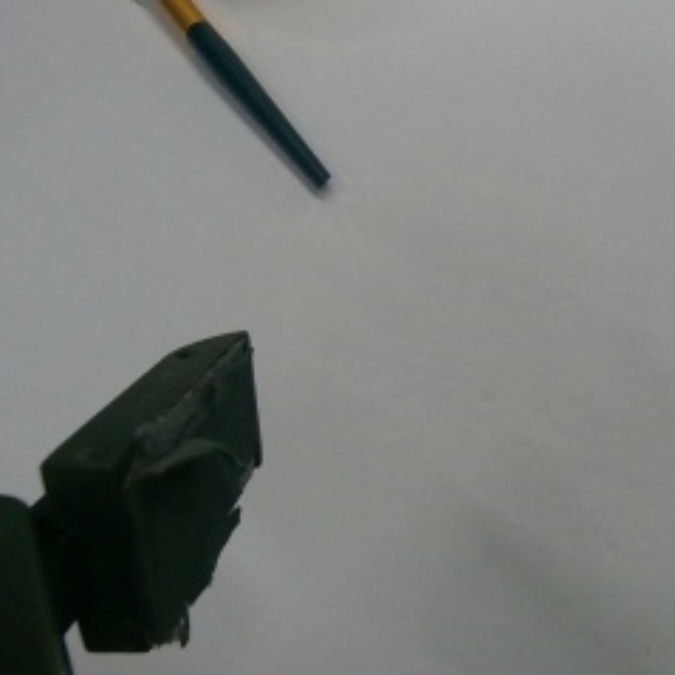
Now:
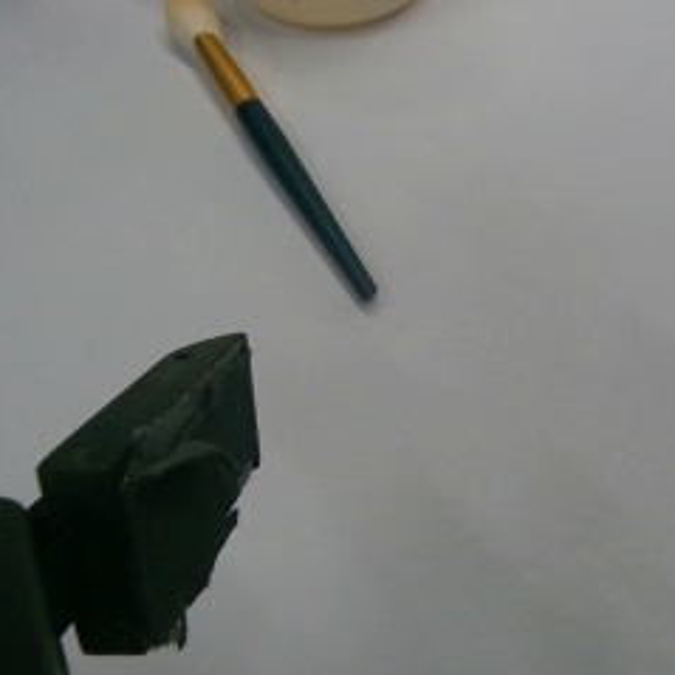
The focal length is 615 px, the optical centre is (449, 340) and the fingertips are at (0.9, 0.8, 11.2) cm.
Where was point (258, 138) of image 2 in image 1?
[209, 54]
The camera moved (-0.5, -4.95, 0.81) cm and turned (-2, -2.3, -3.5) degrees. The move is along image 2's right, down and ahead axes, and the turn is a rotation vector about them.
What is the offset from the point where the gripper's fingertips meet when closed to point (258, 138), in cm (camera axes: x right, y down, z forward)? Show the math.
Same point in image 1: (209, 54)
Lens distortion: small
Without the rotation = (209, 54) rotated by (2, 2.3, 3.5) degrees = (252, 18)
Parallax in y = 18 − 138 = -120 px
Pixels from centre = 18 − 340 = -322 px
Depth = (focal length × move down − pixels from centre × move ahead) / parallax = (615 × (-4.95) − (-322) × 0.81) / (-120) = (-3044.25 − (-260.82)) / (-120) = -2783.43 / (-120) = 23.2 cm
Right of the camera = (x − centre x) × depth / focal length = (258 − 449) × 23.2 / 615 = -7.2 cm
Down from the camera = (y − centre y) × depth / focal length = (138 − 340) × 23.2 / 615 = -7.6 cm
From the fingertips = (right, down, depth) − fingertips = (-7.2, -7.6, 23.2) − (0.9, 0.8, 11.2) = (-8.1, -8.4, 12.0) cm
Between the fingers? no
